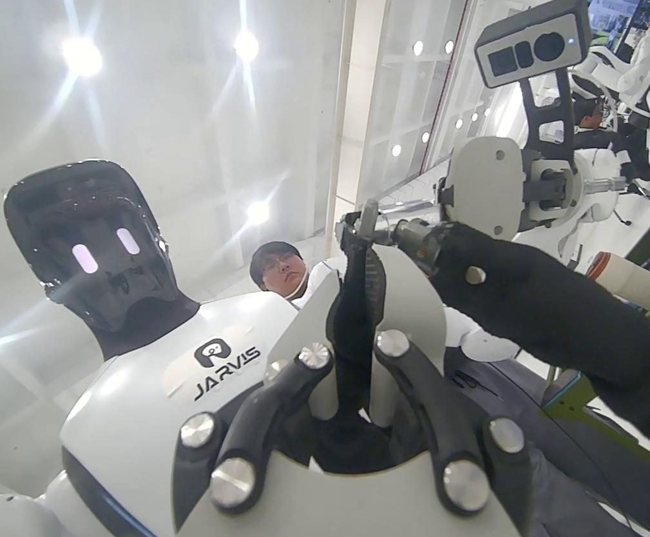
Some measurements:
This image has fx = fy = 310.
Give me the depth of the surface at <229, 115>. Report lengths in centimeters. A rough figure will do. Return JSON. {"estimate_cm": 410}
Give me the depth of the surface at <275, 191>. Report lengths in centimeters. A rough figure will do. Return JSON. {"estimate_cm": 513}
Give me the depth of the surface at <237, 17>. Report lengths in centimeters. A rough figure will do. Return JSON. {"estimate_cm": 361}
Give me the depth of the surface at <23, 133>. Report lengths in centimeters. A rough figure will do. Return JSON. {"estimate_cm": 293}
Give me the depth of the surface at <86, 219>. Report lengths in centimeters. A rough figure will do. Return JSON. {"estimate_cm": 40}
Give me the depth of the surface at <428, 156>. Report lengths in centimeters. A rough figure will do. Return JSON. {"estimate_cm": 721}
